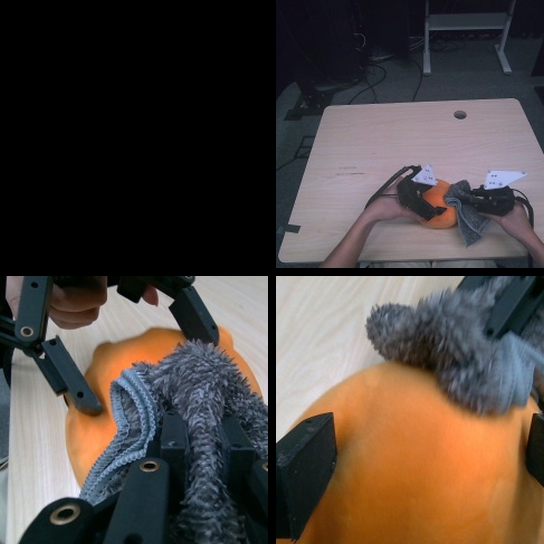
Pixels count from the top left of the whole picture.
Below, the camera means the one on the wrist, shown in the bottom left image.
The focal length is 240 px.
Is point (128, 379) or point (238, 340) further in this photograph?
point (238, 340)

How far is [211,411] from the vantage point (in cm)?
9.1

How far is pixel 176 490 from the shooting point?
0.078 meters

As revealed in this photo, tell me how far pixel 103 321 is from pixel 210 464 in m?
0.352

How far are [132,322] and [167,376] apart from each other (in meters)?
0.276

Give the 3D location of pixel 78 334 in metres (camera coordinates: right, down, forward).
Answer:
(-0.078, -0.109, 0.367)

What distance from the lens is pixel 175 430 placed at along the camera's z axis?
8.4 centimetres

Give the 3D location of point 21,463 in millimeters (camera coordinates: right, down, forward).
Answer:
(-93, 45, 220)

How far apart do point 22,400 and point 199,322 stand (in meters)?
0.211

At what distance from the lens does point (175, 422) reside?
9.0cm

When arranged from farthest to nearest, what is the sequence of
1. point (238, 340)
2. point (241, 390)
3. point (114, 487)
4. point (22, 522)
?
point (238, 340) → point (22, 522) → point (241, 390) → point (114, 487)

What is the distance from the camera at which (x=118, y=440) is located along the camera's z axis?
0.107 m

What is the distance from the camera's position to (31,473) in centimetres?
21.1

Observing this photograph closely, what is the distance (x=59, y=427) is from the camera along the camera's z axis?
0.241 metres

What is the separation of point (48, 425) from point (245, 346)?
0.765 ft

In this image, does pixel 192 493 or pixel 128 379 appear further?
pixel 128 379

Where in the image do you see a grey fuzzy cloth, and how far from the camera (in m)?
(199, 381), 0.105 m

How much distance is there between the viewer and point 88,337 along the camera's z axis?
0.357 meters
